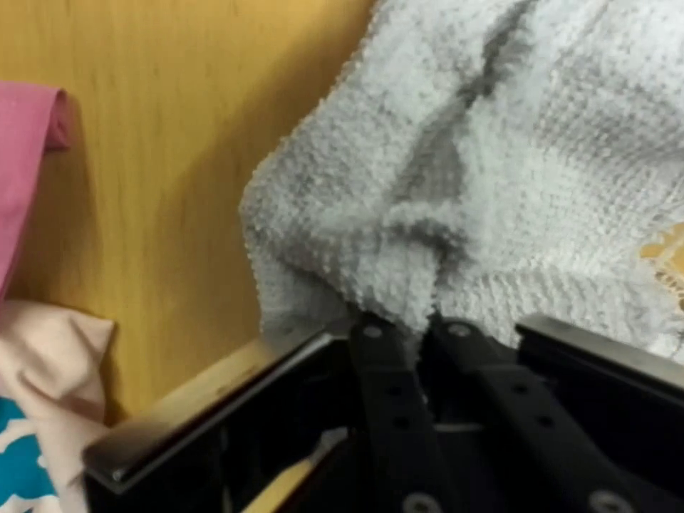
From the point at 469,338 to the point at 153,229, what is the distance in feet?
0.458

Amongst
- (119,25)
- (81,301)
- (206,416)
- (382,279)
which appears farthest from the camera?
(81,301)

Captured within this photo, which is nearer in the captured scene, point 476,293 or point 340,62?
point 476,293

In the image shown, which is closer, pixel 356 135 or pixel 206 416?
pixel 206 416

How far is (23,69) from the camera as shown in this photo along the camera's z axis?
0.183 metres

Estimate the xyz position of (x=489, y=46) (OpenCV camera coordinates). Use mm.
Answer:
(39, -55, 141)

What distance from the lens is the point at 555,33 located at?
0.140m

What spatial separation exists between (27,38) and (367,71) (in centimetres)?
13.0

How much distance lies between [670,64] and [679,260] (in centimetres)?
11.3

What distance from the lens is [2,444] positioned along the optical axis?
8.36 inches

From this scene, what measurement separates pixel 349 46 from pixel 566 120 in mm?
82

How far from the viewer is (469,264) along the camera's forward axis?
14.0 cm

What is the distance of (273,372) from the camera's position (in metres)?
0.109

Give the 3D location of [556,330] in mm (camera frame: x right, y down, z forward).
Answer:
(50, 17, 127)

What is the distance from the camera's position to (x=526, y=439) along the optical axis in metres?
0.082

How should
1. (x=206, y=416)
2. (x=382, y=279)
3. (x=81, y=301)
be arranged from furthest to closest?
(x=81, y=301)
(x=382, y=279)
(x=206, y=416)

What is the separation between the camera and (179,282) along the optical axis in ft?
0.716

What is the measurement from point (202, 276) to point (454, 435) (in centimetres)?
14.9

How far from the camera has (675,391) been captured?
0.103m

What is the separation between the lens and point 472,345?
11.9 cm

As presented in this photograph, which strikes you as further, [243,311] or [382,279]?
[243,311]

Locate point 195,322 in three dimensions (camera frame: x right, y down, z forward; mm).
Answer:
(-65, 29, 226)

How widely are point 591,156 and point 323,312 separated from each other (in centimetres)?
8.9
